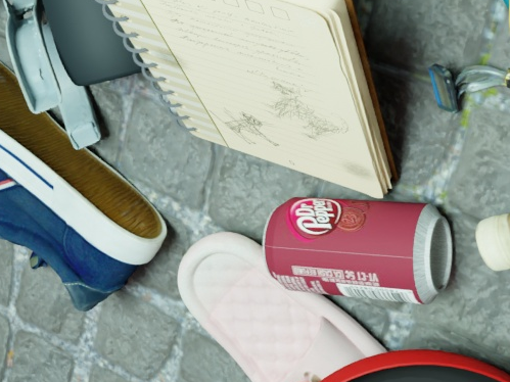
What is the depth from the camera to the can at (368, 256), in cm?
61.8
